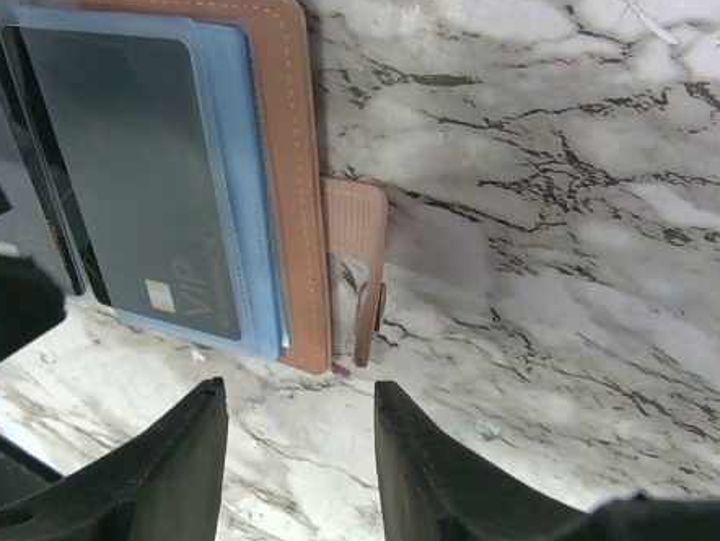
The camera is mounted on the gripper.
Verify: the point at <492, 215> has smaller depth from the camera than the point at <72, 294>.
Yep

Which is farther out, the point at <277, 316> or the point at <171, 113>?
The point at <277, 316>

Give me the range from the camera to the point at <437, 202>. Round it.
0.14 metres

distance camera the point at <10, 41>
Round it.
0.15 metres

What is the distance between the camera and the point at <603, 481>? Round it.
0.17 metres

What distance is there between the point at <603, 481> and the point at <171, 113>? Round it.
0.15 metres

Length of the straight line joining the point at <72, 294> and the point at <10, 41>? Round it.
0.08 metres

